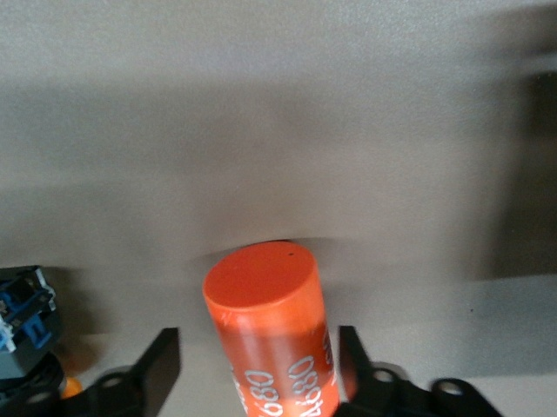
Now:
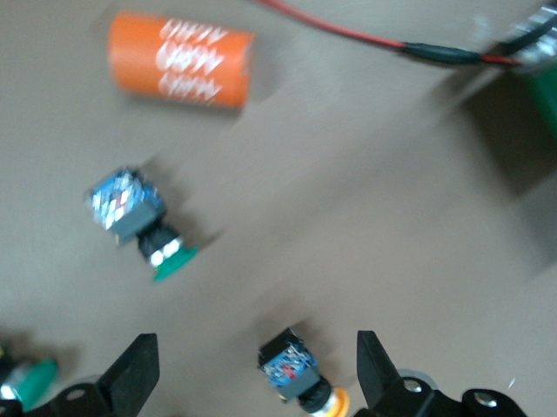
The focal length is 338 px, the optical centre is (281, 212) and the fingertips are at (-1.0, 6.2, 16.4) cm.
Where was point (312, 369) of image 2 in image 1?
[15, 357]
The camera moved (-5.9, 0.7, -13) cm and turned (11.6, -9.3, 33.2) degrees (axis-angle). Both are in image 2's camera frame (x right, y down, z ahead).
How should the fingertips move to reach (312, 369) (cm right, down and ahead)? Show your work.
Match in image 1: (15, 357)
Lens distortion: small
With the camera's turn undone = (15, 357) rotated by (-11.6, 9.3, -33.2) degrees = (204, 547)
Parallax in y = 547 - 369 = 178 px
Pixels from centre = 547 - 212 = 335 px
Depth = (focal length * move down - pixels from centre * move ahead) / parallax = (338 * 0.7 - 335 * (-13)) / 178 = (236.6 - (-4355)) / 178 = 4591.6 / 178 = 25.8 cm
Right of the camera = (x - centre x) * depth / focal length = (312 - 281) * 25.8 / 338 = 2.4 cm
Down from the camera = (y - centre y) * depth / focal length = (369 - 212) * 25.8 / 338 = 12.0 cm
Offset = (right, down, depth) - fingertips = (2.4, 12.0, 25.8) - (-1.0, 6.2, 16.4) = (3.4, 5.8, 9.4) cm
Between the fingers? no
